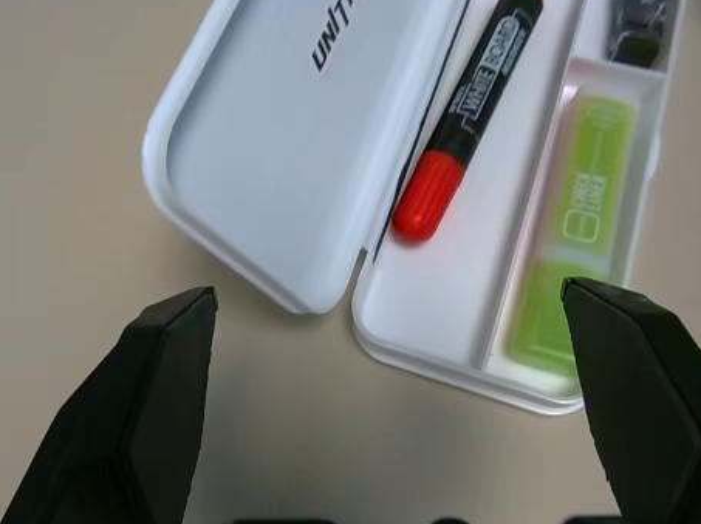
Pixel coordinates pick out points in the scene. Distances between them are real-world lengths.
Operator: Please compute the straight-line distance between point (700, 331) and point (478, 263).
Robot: 7.9 centimetres
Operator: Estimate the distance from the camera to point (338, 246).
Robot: 20.7 centimetres
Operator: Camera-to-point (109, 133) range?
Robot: 24.8 centimetres
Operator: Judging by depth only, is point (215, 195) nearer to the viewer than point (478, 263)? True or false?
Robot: true
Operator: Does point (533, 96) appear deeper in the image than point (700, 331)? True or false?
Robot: true
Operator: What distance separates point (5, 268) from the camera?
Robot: 22.6 centimetres
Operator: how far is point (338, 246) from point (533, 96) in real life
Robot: 10.7 centimetres
